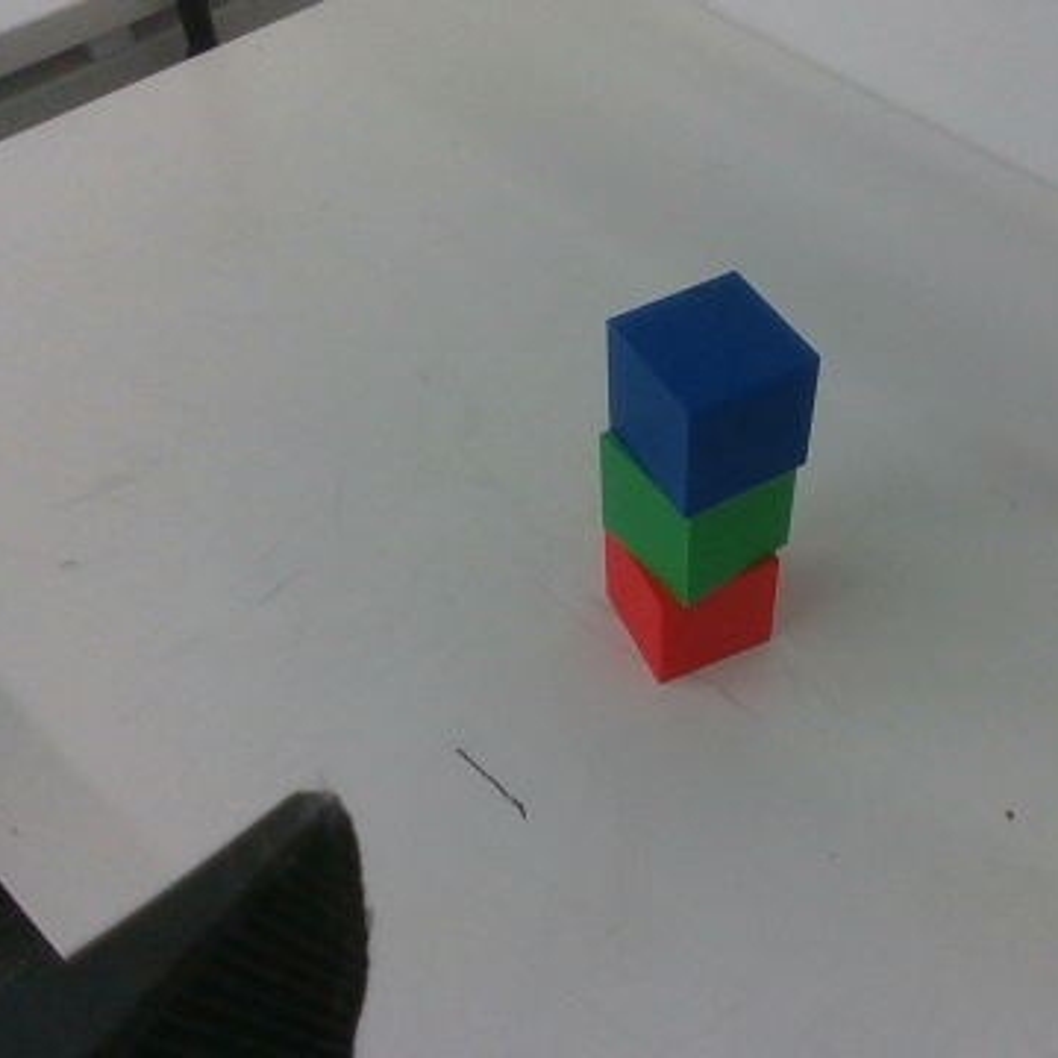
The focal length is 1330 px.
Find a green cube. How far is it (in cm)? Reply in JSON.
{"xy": [703, 548], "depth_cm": 45.0}
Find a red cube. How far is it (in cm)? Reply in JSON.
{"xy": [695, 633], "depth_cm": 50.3}
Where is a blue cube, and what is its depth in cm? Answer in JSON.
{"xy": [709, 357], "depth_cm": 40.4}
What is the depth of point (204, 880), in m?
0.10
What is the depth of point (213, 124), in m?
0.73
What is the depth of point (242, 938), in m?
0.09
